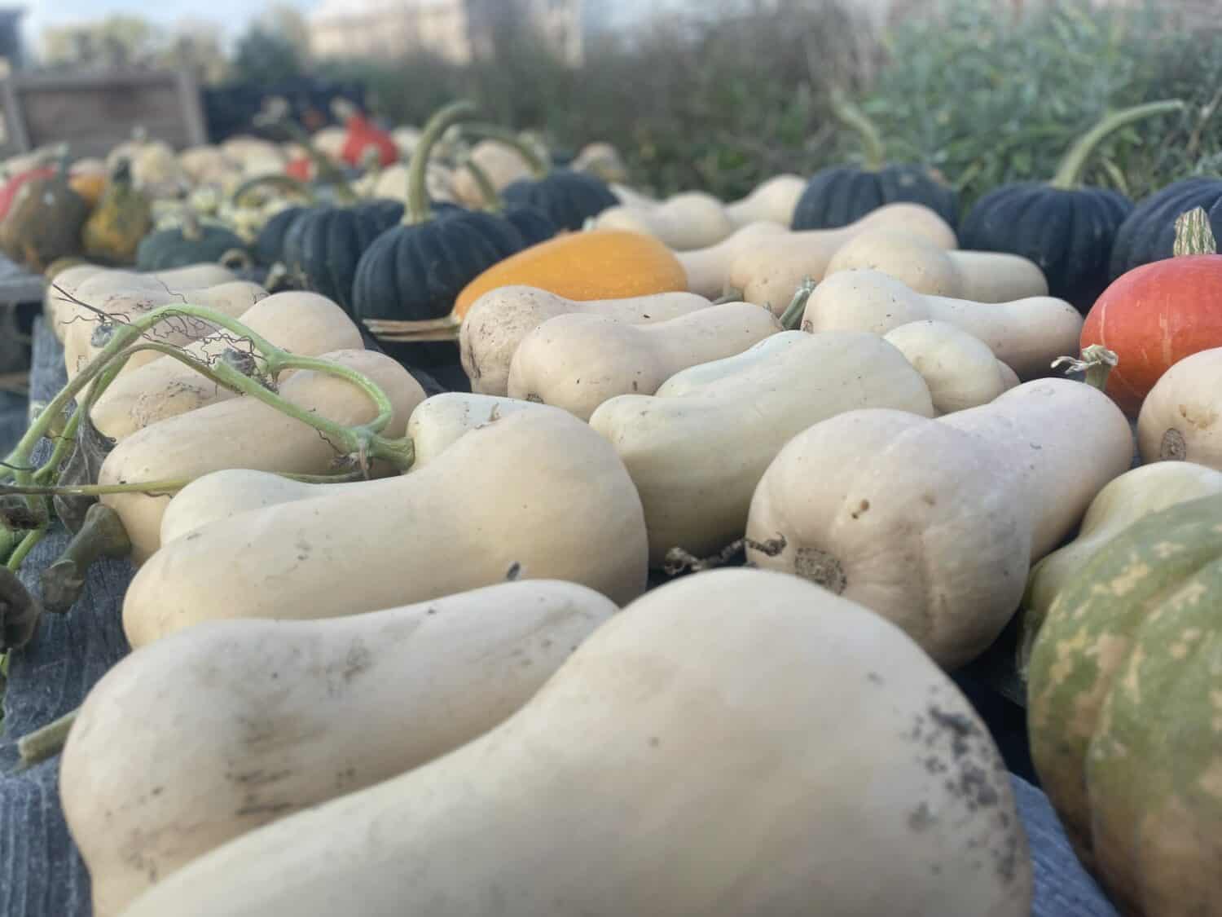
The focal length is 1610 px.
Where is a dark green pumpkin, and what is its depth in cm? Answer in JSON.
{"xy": [428, 257], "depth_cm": 124.3}
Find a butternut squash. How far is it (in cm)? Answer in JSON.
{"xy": [413, 535], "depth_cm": 81.3}
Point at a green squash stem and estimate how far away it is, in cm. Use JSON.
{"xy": [1101, 134], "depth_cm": 121.4}
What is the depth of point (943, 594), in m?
0.783
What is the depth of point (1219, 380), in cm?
87.5
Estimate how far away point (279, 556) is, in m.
0.791
